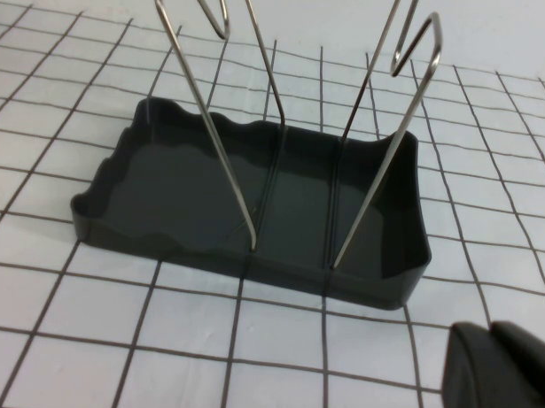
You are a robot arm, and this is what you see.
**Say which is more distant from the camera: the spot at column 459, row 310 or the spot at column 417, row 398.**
the spot at column 459, row 310

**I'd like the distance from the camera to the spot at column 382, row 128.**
46.5 cm

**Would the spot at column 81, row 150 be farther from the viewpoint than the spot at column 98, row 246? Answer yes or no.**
yes

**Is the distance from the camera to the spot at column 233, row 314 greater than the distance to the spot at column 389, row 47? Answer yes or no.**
no

